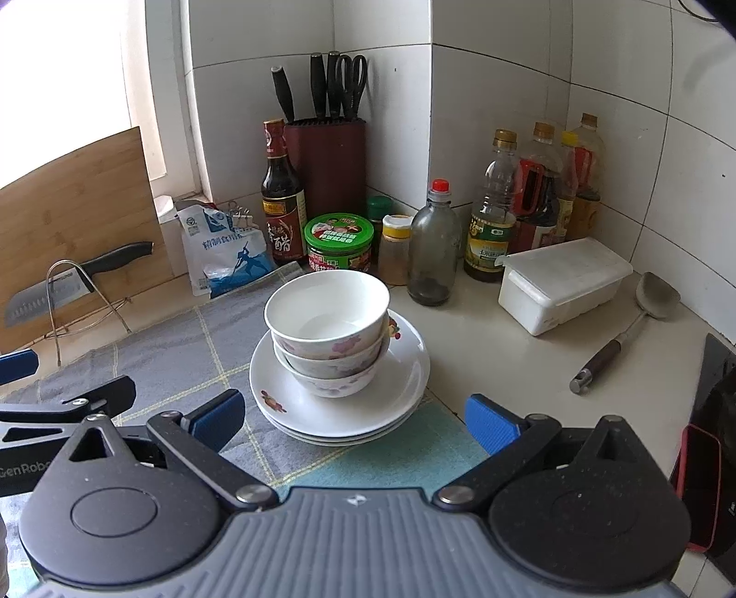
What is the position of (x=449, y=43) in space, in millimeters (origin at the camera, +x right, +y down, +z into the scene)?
(122, -358, 333)

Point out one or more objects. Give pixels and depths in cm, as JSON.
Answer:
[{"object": "grey checked cloth", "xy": [175, 350], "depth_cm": 41.5}, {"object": "white lidded box", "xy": [564, 281], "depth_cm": 39.0}, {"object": "knife block", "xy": [327, 157], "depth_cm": 49.8}]

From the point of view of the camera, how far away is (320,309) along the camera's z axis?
337 millimetres

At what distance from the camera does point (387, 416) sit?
0.296 meters

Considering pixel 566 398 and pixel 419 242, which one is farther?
pixel 419 242

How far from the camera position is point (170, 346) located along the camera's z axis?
0.421 metres

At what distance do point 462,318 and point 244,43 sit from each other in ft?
1.824

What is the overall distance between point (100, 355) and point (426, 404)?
45.7 cm

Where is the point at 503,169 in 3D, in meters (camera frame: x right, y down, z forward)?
(0.212, -0.211, 0.430)

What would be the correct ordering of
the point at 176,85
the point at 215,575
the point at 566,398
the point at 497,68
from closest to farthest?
the point at 215,575
the point at 566,398
the point at 497,68
the point at 176,85

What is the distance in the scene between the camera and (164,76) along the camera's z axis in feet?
1.406

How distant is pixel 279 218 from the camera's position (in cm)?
50.4

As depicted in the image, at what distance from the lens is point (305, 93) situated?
505 mm

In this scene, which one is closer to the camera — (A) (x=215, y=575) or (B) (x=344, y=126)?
(A) (x=215, y=575)

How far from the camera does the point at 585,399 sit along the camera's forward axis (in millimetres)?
330

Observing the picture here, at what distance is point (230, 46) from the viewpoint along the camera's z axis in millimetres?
395

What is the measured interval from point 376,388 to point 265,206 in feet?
1.095

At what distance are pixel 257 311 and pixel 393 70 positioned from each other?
0.406 meters
